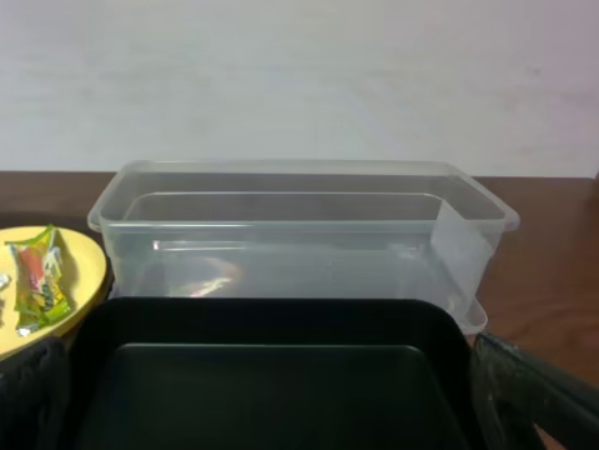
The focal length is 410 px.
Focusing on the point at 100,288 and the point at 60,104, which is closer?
the point at 100,288

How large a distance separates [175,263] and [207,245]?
29mm

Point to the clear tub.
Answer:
(302,238)

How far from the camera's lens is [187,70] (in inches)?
20.91

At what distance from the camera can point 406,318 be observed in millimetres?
313

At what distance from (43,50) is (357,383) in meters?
0.548

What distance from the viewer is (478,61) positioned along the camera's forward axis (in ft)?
1.866

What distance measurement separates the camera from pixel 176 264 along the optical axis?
305mm

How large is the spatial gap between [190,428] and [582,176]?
27.41 inches

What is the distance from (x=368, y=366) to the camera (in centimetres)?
30.8

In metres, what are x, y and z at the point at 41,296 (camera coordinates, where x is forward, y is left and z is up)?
(0.322, 0.218, -0.061)

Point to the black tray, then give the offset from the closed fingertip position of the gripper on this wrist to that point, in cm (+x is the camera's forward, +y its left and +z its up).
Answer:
(265, 376), offset (19.6, 1.6, -7.5)

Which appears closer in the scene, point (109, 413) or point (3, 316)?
point (109, 413)

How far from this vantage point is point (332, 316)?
311 mm

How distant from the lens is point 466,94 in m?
0.589

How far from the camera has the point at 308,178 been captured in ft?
1.357

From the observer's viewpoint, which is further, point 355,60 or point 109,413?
point 355,60

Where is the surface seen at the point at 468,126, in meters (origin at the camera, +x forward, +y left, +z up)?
(0.614, -0.245, 0.143)

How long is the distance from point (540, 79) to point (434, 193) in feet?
1.023
